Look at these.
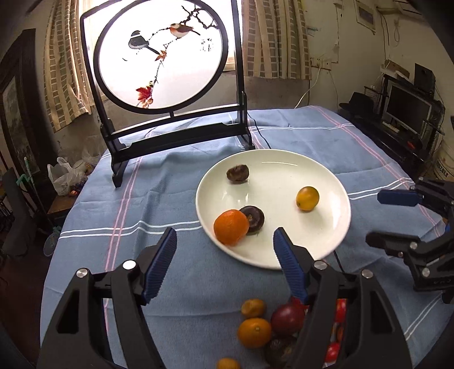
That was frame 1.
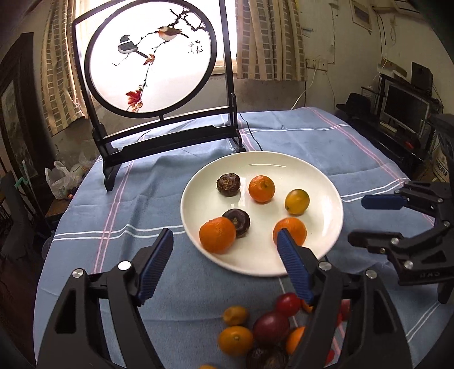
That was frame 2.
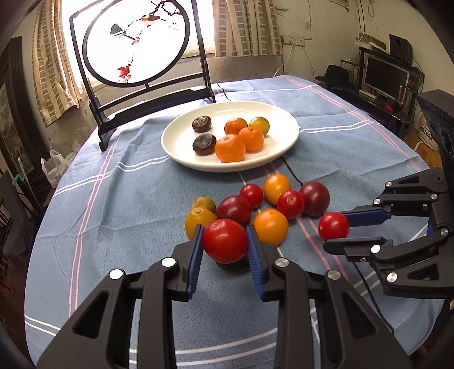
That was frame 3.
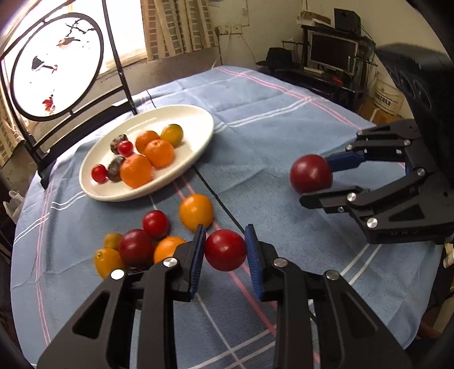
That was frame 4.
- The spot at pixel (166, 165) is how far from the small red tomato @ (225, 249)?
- 180 millimeters
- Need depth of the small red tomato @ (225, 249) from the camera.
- 105 millimeters
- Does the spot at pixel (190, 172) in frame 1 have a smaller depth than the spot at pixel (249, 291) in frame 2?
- no
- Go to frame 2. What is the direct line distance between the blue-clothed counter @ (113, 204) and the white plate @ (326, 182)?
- 420 millimeters
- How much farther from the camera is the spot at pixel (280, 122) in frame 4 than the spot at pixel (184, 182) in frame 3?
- 46 millimeters
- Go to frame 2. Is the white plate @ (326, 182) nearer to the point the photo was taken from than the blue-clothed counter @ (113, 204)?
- yes
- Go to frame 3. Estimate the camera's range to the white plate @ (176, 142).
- 317 millimeters
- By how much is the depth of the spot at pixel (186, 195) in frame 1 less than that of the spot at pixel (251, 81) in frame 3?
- 311 millimeters
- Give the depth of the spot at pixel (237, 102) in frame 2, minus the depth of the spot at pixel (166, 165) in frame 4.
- 789 millimeters
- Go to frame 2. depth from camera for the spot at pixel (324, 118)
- 560 millimeters
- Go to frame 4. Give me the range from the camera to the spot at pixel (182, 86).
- 543 millimeters
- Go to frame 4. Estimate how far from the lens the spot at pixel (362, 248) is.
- 135 millimeters
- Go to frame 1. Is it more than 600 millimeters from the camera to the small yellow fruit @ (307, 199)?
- no
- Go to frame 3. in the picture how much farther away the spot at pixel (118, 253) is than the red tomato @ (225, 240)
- 80 millimeters
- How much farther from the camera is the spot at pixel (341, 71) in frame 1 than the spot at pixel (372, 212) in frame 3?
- 771 millimeters
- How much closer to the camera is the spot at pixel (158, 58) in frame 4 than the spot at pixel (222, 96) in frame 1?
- 263 millimeters
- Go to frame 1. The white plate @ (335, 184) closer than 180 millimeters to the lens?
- no
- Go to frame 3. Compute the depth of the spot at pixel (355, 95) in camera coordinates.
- 779 millimeters
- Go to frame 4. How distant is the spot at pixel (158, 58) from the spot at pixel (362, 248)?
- 1120 millimeters
